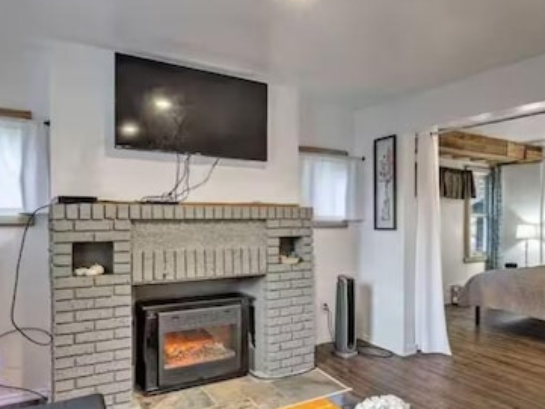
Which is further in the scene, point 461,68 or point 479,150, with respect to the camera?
point 479,150

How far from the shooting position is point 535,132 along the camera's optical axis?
4.98 m

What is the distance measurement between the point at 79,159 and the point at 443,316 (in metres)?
3.12

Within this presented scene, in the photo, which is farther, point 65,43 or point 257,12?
point 65,43

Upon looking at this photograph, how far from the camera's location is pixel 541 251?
6082mm

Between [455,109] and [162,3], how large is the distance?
7.22 ft

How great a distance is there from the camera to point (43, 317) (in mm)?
3234

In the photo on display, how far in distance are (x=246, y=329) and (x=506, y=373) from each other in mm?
2087

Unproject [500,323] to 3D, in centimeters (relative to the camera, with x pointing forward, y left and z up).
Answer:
(478, -265, -139)

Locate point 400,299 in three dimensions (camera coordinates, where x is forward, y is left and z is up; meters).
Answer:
(3.86, -1.16, -0.86)

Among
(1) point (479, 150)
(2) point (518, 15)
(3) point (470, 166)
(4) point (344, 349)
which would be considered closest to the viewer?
(2) point (518, 15)

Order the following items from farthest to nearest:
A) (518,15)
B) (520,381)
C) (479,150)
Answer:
(479,150) > (520,381) > (518,15)

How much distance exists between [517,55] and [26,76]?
318cm

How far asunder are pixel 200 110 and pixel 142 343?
1.65 metres

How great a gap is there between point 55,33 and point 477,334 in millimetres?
4447

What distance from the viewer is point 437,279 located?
3.81m

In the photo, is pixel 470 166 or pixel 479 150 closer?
pixel 479 150

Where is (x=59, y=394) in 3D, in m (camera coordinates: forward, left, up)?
(2.82, 1.23, -1.13)

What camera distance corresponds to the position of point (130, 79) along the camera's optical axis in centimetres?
312

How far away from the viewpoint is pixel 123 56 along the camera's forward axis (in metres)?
3.12

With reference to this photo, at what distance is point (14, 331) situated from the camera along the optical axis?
3.18 m

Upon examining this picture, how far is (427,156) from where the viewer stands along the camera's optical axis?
152 inches

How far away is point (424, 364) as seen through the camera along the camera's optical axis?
3563 mm
